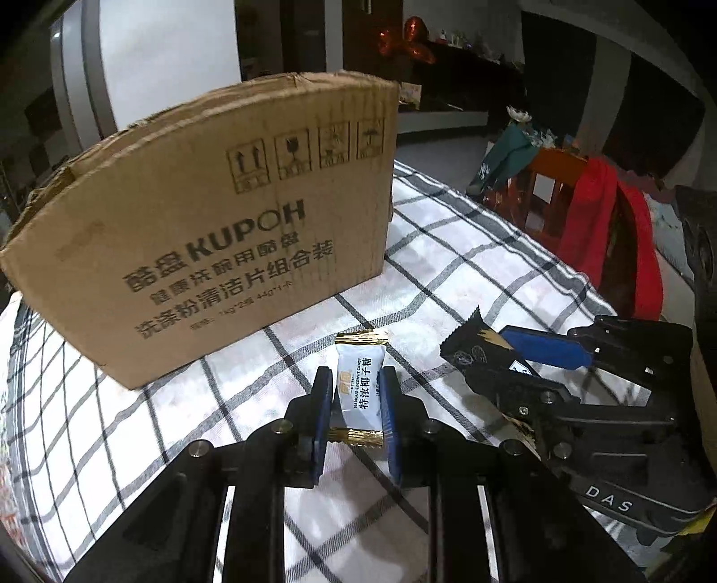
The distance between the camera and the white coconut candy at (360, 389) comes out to 5 in.
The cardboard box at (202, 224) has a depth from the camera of 4 in.
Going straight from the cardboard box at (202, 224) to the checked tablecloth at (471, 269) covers 8 in.
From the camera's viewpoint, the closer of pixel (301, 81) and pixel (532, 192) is pixel (301, 81).
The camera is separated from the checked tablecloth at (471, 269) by 9 in.
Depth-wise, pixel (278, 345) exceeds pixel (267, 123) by 4 in.
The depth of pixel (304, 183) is 5 in.
